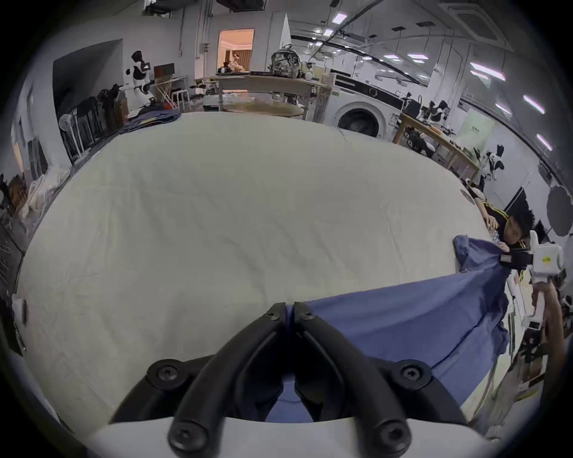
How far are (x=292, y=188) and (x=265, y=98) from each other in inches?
64.37

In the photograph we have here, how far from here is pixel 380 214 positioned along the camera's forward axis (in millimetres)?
321

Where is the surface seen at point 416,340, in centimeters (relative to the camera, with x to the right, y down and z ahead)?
(15.9, 13.6, 13.8)

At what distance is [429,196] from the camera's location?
0.43 metres

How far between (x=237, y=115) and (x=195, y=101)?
4.13 m

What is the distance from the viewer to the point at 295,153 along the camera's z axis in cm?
42.4

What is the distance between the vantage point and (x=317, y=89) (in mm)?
1010

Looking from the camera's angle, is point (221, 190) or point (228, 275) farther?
point (221, 190)

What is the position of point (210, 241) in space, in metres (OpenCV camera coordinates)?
(-0.106, 0.017, 0.221)

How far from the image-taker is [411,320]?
15.3cm

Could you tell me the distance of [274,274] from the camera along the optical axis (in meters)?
0.21

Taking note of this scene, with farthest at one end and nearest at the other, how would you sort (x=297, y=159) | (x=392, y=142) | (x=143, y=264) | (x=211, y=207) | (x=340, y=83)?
(x=392, y=142) → (x=340, y=83) → (x=297, y=159) → (x=211, y=207) → (x=143, y=264)

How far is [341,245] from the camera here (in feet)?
0.84

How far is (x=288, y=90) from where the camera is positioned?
1.02 meters

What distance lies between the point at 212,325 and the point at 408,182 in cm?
62.5

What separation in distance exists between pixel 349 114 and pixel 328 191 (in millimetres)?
1142

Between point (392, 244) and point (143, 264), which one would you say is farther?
point (392, 244)

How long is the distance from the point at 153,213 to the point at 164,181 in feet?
0.29

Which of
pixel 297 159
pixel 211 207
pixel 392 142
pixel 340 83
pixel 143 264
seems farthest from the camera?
pixel 392 142

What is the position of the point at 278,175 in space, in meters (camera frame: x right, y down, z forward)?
(-0.016, -0.114, 0.344)

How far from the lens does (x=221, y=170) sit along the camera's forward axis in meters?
0.33

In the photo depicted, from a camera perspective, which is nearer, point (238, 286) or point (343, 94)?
point (238, 286)

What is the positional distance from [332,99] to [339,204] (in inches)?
43.59
